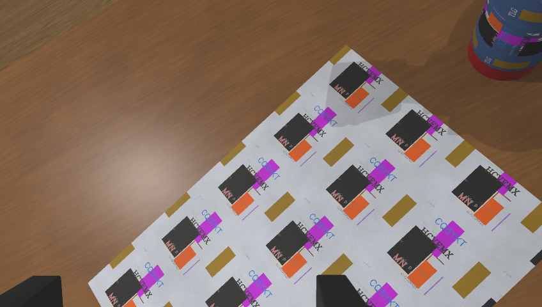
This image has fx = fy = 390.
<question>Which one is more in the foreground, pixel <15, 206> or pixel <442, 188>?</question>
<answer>pixel <442, 188></answer>
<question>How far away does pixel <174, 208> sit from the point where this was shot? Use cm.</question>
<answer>about 32.8 centimetres</answer>
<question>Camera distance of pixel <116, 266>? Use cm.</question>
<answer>about 32.5 centimetres</answer>
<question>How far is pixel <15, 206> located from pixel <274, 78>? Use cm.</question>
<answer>about 27.3 centimetres</answer>
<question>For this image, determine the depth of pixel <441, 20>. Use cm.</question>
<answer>about 31.8 centimetres</answer>
